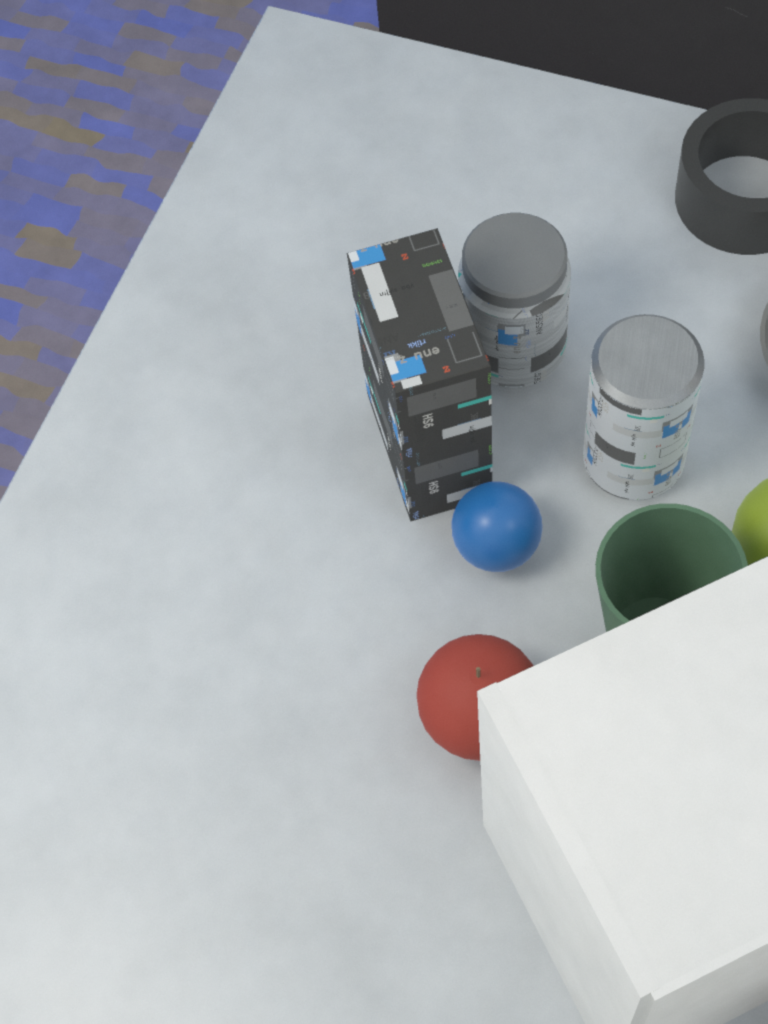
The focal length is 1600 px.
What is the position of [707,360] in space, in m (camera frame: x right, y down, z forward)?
(0.218, -0.102, 1.077)

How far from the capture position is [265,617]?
1.012m

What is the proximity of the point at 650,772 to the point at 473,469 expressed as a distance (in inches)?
12.46

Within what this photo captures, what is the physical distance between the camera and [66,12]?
2163 millimetres

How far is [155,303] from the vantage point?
1.130 m

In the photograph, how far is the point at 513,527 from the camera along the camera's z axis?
3.188 ft

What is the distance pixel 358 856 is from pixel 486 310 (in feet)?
1.127

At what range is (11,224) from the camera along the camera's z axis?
2003 millimetres

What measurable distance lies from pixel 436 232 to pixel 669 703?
341mm

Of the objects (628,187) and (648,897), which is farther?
(628,187)

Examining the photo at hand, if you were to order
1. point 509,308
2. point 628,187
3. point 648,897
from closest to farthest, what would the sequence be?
point 648,897 → point 509,308 → point 628,187

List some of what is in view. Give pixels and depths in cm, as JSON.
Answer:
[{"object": "can", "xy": [641, 405], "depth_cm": 92.7}, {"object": "ball", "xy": [496, 526], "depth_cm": 97.1}]

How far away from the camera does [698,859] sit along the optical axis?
27.77 inches

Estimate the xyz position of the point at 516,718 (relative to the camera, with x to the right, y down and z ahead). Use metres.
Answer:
(0.061, 0.096, 0.741)

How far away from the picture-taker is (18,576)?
40.85 inches

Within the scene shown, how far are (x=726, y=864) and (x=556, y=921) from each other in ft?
0.477

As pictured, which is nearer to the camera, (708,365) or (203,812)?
(203,812)

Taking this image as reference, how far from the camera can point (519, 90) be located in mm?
1197
